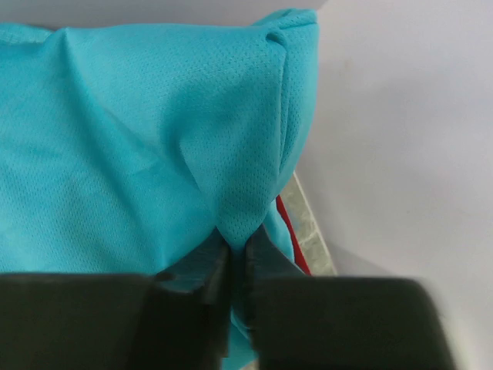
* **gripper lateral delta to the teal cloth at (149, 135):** 4.4 cm left
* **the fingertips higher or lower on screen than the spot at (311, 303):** higher
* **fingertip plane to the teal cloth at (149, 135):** 2.8 cm
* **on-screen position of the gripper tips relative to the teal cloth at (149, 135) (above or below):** below
